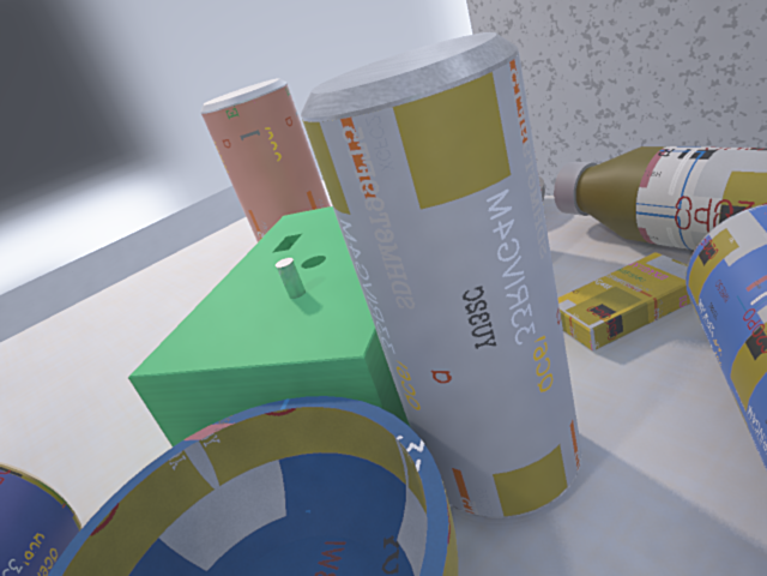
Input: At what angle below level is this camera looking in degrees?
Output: around 27°
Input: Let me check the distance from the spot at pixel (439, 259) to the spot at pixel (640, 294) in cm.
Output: around 14 cm
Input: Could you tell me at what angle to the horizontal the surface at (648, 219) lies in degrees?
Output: around 88°
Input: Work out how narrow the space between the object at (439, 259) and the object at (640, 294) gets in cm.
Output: around 4 cm
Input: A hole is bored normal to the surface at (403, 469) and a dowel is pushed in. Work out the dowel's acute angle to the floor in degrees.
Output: around 8°
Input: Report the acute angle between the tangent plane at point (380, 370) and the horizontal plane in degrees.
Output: around 90°
